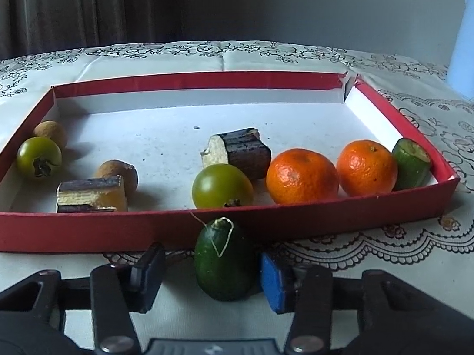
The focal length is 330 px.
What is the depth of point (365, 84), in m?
0.302
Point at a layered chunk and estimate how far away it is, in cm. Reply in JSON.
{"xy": [90, 196], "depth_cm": 15.8}
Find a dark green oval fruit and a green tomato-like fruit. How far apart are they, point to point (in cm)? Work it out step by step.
Dark green oval fruit: at (223, 263), depth ≈ 13.5 cm
Green tomato-like fruit: at (222, 187), depth ≈ 17.0 cm
Gap in the image plane ≈ 3.1 cm
Depth gap = 17.0 − 13.5 = 3.5 cm
Distance = √(gap in the image plane² + depth gap²) = √(3.1² + 3.5²) = 4.7 cm
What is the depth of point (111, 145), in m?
0.255
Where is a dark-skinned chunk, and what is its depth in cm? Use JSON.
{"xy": [239, 152], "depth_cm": 19.8}
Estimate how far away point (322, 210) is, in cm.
16.0
